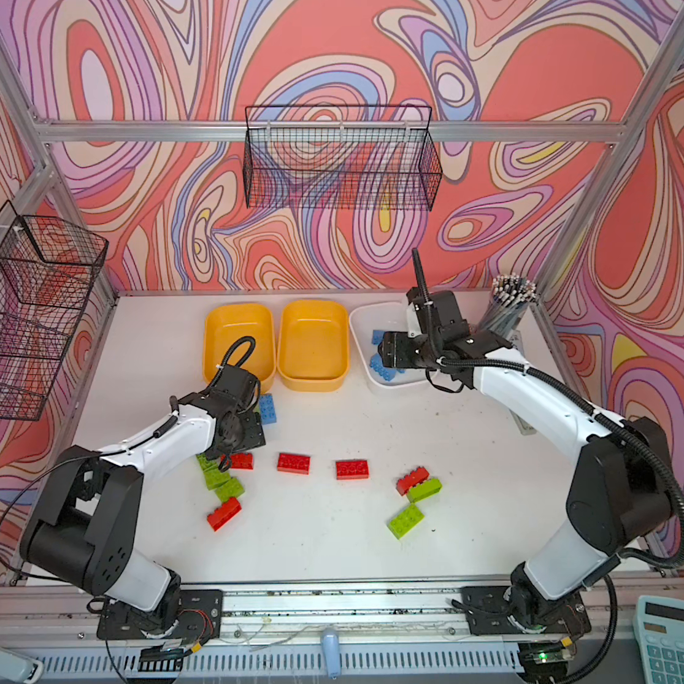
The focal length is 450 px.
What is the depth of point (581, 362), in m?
1.109
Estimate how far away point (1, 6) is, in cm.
77.2
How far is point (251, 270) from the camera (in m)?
1.239
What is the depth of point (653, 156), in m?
0.882
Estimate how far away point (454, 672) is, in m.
0.707
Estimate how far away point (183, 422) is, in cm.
59.7
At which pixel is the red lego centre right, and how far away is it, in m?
(345, 470), 0.901 m
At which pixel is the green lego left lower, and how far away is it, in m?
(232, 489), 0.869 m
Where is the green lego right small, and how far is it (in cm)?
(429, 488), 86.7 cm
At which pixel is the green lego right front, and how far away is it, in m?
(405, 522), 0.834 m
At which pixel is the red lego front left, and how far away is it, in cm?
(222, 516), 82.4 cm
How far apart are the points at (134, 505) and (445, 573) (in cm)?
59.6
